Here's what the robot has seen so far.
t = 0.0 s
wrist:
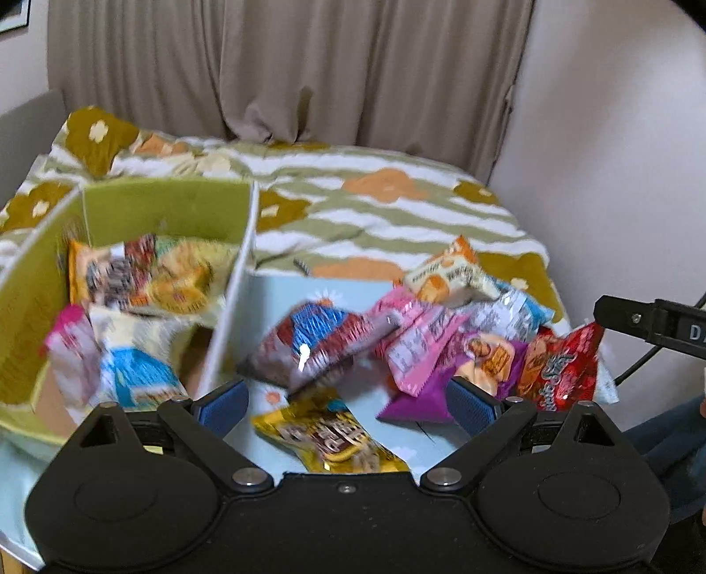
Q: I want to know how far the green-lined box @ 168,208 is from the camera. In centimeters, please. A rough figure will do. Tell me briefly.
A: 35 centimeters, roughly.
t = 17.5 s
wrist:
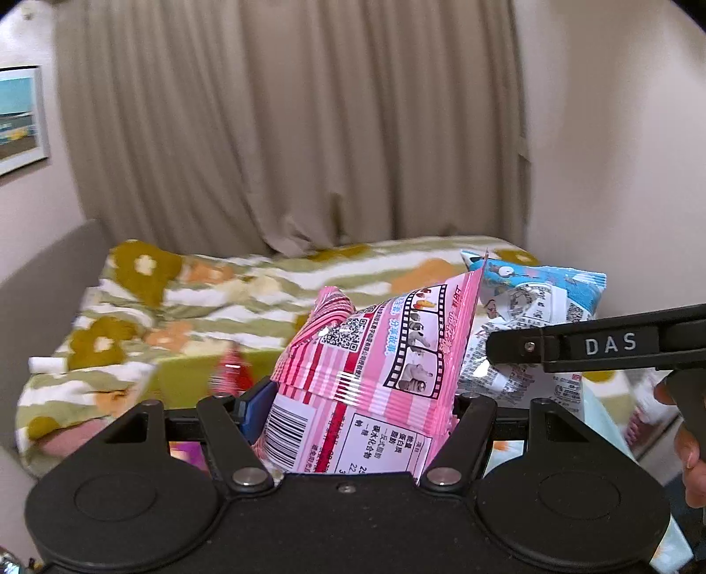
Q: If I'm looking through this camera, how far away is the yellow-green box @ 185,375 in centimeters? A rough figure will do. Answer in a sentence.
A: The camera is 42 centimeters from the yellow-green box @ 185,375.
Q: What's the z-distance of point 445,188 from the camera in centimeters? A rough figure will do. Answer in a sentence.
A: I'd say 137 centimeters.
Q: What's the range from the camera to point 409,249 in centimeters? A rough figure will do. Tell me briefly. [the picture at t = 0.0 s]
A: 84 centimeters from the camera.
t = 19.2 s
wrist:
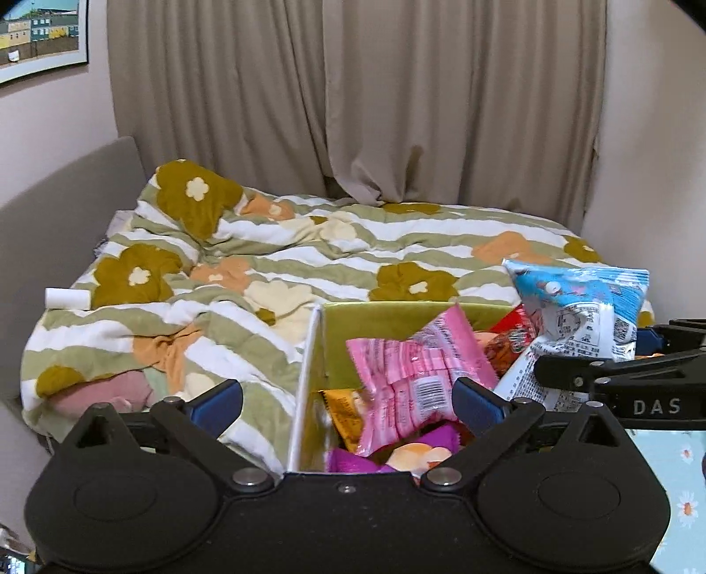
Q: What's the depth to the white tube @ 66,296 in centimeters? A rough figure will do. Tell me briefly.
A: Maybe 61 centimeters.
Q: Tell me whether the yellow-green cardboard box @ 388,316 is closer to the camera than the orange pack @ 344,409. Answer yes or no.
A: no
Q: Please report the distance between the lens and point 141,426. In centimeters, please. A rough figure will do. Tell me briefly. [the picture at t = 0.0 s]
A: Depth: 8 centimeters.
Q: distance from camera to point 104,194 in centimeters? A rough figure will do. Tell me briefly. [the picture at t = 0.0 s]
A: Approximately 32 centimeters.
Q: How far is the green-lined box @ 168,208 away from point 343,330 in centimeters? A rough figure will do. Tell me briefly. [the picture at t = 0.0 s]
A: Around 27 centimeters.
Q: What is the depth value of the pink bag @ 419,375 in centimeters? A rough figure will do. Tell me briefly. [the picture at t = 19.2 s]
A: Somewhere near 24 centimeters.
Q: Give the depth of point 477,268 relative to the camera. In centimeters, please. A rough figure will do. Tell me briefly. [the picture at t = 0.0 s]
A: Looks like 37 centimeters.
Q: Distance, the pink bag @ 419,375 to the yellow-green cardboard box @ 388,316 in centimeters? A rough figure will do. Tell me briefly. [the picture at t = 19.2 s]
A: Somewhere around 11 centimeters.
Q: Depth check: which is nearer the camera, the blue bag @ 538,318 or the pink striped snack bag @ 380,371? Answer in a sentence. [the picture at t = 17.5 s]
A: The pink striped snack bag is the nearer one.
